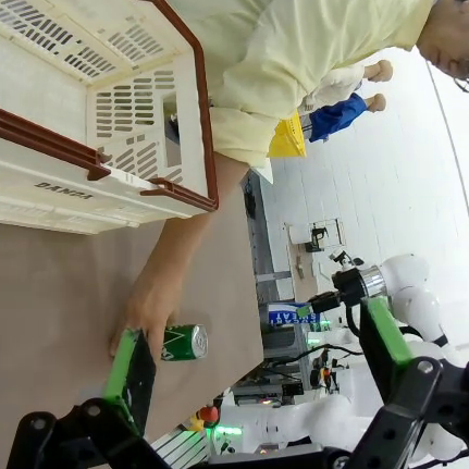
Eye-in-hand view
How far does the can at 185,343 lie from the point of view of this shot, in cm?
around 53.1 cm
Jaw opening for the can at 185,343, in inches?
around 2.4 in
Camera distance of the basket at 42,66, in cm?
around 48.5 cm
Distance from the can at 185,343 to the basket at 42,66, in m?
around 0.446 m
